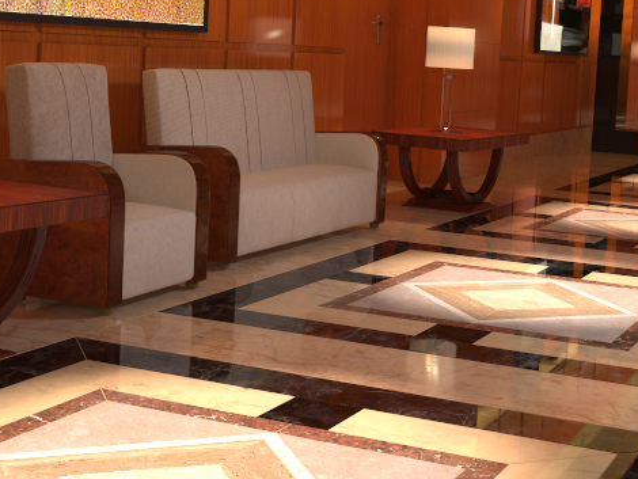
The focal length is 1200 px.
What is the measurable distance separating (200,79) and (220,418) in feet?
9.86

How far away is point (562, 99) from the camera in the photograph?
529 inches

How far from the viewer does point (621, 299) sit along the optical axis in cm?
555

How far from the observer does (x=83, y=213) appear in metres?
4.32

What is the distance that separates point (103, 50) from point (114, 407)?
278 centimetres

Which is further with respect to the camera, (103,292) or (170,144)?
(170,144)

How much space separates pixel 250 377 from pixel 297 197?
7.87 ft

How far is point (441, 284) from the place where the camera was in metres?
5.75

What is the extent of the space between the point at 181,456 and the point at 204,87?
3311 mm

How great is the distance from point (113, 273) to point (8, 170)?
1.99 feet

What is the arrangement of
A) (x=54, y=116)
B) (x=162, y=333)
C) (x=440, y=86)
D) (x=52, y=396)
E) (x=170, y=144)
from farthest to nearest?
(x=440, y=86) → (x=170, y=144) → (x=54, y=116) → (x=162, y=333) → (x=52, y=396)

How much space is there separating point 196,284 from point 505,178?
18.7 feet

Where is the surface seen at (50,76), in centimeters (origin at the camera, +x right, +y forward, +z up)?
(-110, 508, 68)

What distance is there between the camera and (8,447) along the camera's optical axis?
3356mm

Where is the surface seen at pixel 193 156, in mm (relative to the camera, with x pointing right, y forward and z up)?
(-548, 5382, 368)

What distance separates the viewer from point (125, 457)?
3293 millimetres

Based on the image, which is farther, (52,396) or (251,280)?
(251,280)

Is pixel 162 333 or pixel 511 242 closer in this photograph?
pixel 162 333

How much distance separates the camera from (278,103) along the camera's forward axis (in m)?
6.97

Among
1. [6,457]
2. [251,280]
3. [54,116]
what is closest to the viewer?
[6,457]

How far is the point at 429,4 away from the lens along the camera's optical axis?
974 centimetres

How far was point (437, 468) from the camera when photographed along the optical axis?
3.26 metres

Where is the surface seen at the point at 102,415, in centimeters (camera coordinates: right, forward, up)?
(-62, 364, -51)
